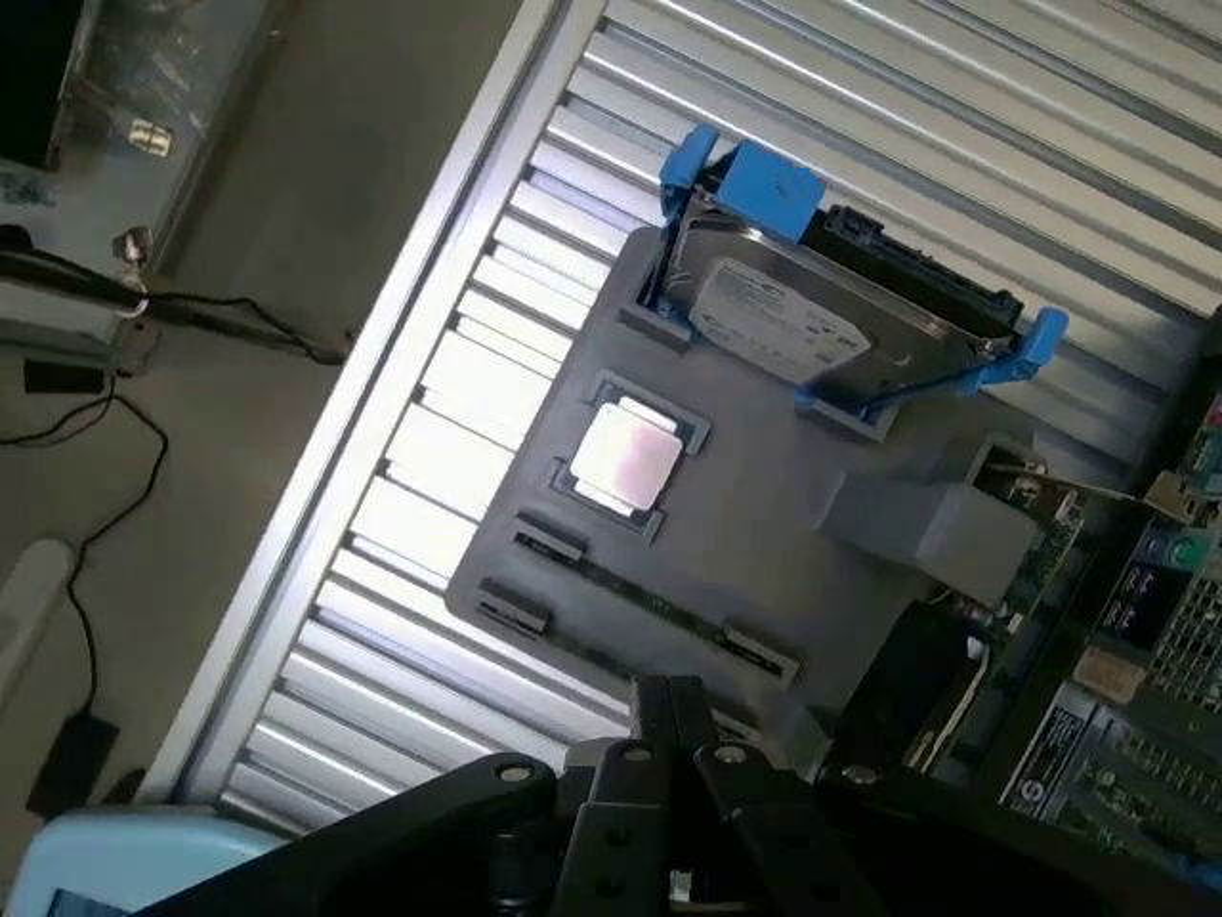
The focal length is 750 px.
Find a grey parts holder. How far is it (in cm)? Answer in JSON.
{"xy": [676, 554], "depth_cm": 35.7}
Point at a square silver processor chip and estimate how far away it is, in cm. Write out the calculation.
Pixel: (631, 447)
Opposite edges: (603, 503), (650, 409)
Span in pixels = sqrt((650 - 603)^2 + (503 - 409)^2) = 105 px
Real span ≈ 4.8 cm
Distance from the camera = focal length * real span / span in pixels = 750 * 4.8 / 105 = 34.3 cm
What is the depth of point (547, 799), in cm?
9.9
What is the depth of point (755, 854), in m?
0.080
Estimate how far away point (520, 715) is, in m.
0.371
